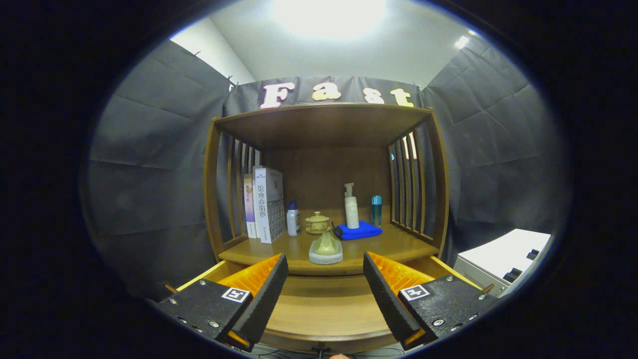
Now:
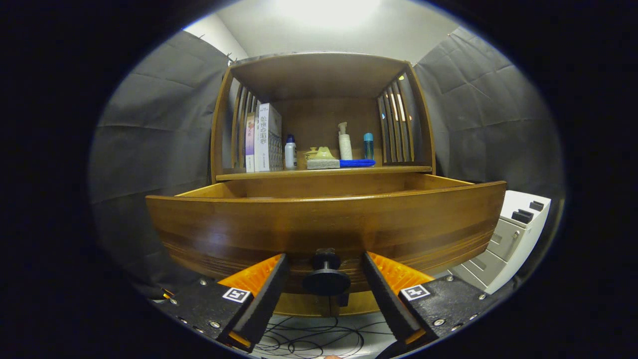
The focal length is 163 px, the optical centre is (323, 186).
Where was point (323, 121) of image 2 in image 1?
[328, 176]
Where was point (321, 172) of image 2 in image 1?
[322, 268]
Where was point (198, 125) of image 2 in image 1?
[199, 164]
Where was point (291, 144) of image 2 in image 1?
[293, 212]
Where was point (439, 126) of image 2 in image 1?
[450, 162]
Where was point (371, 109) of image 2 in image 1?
[381, 159]
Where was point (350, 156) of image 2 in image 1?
[356, 222]
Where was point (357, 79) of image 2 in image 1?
[367, 131]
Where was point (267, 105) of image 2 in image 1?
[263, 171]
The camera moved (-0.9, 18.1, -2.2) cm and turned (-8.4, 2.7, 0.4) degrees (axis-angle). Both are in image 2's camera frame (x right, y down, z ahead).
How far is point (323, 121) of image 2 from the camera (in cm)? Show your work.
In image 1: (328, 176)
Lens distortion: too large to triangulate
Depth by eye: about 65.5 cm
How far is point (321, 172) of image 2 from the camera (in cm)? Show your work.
In image 1: (322, 268)
Lens distortion: too large to triangulate
Depth by eye: about 34.0 cm
